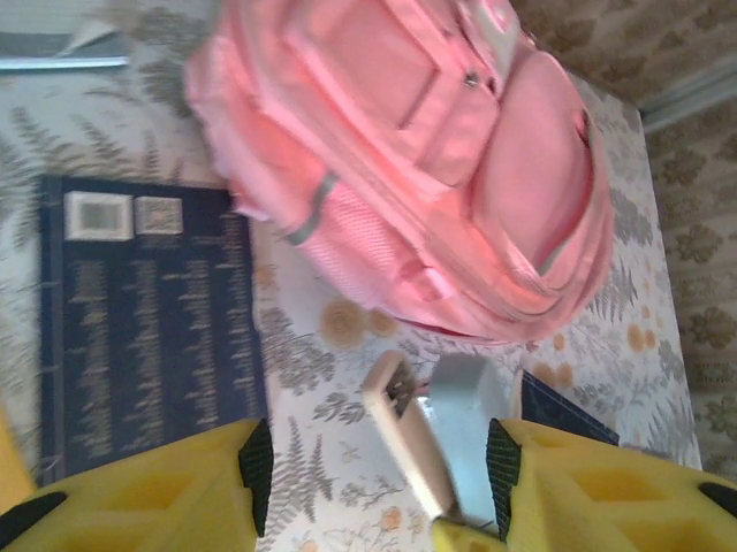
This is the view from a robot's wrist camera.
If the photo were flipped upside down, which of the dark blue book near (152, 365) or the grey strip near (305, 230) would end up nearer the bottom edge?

The grey strip

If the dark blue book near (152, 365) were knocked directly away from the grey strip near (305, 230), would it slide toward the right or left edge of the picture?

Left

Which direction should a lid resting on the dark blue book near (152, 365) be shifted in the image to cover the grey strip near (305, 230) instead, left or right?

Right

